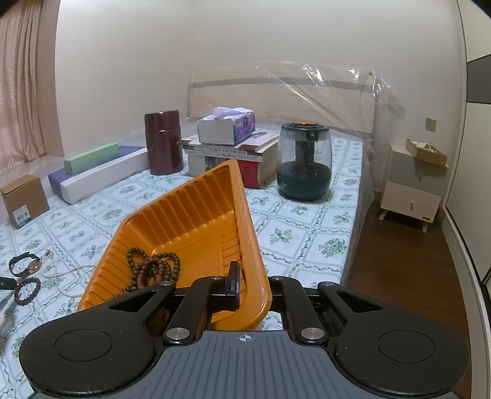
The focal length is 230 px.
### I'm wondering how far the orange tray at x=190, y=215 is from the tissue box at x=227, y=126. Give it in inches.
Approximately 10 in.

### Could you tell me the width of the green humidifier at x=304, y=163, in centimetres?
Something like 12 cm.

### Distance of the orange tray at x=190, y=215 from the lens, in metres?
I'd say 0.33 m.

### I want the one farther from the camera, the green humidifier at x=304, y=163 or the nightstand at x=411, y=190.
My answer is the nightstand.

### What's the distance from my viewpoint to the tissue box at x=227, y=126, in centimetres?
About 48 cm from the camera.

